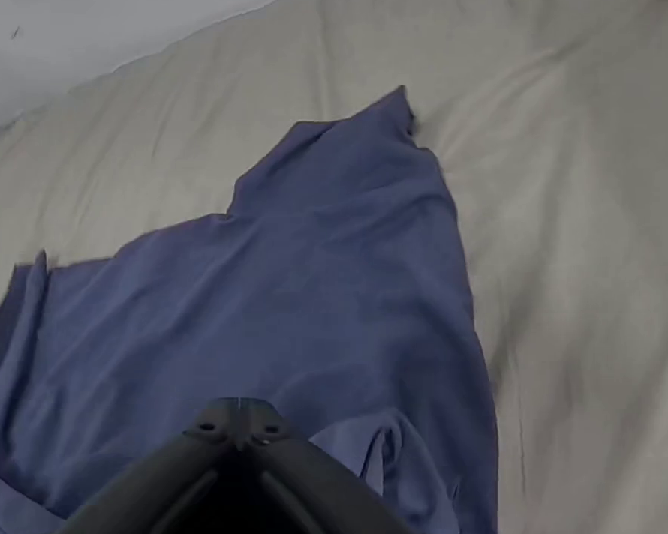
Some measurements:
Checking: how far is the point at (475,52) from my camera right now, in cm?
46.3 centimeters

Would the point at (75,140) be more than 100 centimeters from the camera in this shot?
no

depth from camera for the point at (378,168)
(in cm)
37.5 centimeters

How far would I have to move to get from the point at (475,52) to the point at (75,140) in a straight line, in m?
0.737 meters

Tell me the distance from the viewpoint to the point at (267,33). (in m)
0.724 meters

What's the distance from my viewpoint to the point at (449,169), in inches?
14.6 inches

